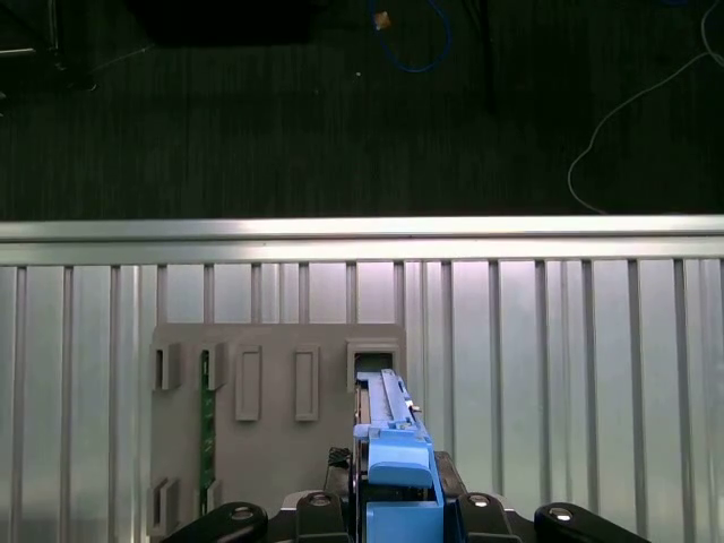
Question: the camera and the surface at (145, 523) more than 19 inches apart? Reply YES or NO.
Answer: NO

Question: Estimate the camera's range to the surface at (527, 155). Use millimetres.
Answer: I'd say 1220 millimetres.

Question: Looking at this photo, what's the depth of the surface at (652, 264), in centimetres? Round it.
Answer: Estimated at 38 centimetres.

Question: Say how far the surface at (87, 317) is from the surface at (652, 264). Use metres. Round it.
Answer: Roughly 0.48 metres in a straight line.

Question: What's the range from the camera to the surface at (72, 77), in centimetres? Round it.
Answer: Roughly 121 centimetres.

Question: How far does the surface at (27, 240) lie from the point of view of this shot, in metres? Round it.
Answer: Roughly 0.37 metres from the viewpoint.

